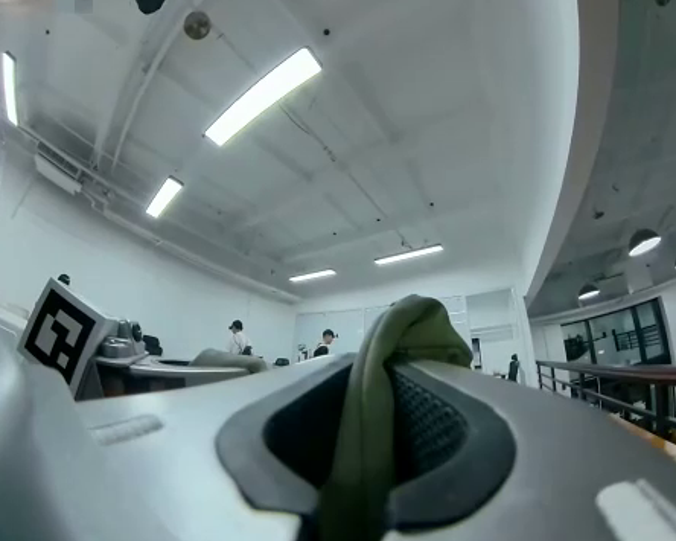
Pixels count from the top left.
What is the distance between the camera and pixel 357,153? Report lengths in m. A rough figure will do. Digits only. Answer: 2.82
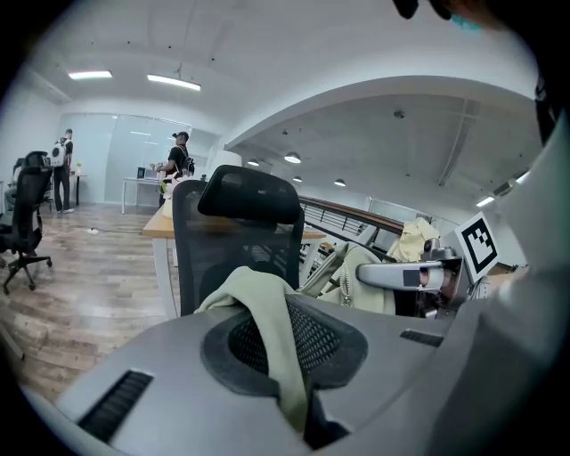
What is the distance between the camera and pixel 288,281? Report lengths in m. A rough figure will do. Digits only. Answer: 0.51
